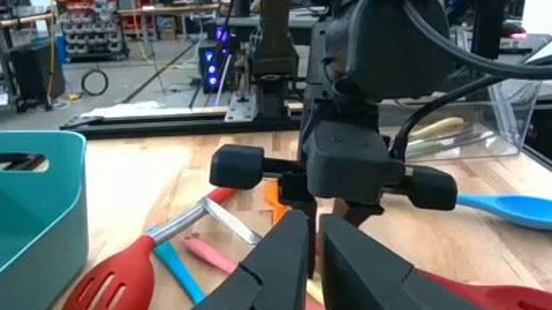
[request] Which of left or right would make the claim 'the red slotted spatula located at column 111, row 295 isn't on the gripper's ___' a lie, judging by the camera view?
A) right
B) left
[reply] B)
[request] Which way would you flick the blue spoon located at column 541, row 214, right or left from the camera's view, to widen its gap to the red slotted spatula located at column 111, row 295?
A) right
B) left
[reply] A)
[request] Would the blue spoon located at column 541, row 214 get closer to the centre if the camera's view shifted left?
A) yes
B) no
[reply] B)
